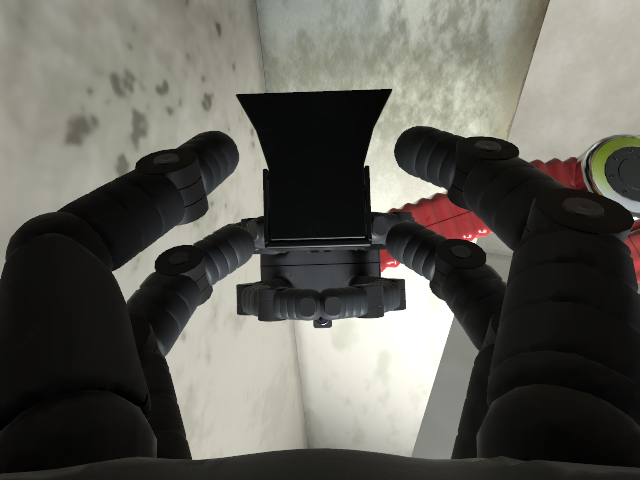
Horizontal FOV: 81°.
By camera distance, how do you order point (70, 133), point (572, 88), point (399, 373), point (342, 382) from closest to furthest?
point (70, 133), point (399, 373), point (342, 382), point (572, 88)

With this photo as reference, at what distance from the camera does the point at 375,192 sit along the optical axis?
2.736ft

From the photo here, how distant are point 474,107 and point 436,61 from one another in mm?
108

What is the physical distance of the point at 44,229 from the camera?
0.244ft

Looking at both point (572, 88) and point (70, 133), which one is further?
point (572, 88)

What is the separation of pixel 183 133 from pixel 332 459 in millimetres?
526

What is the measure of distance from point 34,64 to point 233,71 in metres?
0.352

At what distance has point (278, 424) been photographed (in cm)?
120.4

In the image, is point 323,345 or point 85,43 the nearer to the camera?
point 85,43

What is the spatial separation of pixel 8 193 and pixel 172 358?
0.333m

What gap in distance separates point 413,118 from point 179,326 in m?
0.687

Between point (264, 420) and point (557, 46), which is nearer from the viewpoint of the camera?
point (264, 420)

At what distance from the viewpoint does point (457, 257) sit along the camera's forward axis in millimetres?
123

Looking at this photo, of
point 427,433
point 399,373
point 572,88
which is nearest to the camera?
point 399,373

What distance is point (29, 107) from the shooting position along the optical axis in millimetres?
299

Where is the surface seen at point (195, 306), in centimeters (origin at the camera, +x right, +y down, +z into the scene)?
(-4.0, 2.2, 12.2)

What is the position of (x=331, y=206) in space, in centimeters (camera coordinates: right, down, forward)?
(0.4, -1.3, 14.4)

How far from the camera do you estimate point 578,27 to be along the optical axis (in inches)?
76.28

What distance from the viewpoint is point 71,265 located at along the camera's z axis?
6.5 cm

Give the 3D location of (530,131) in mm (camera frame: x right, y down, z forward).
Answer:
(1293, -666, 2308)

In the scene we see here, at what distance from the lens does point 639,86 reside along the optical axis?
203.1cm

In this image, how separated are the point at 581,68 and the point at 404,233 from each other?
8.326 feet

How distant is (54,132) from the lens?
322 mm
